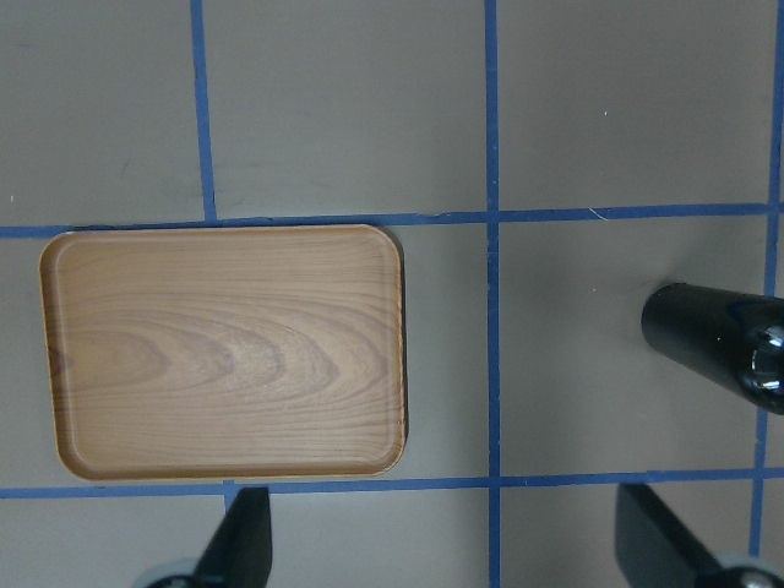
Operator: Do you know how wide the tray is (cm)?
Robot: 31.2
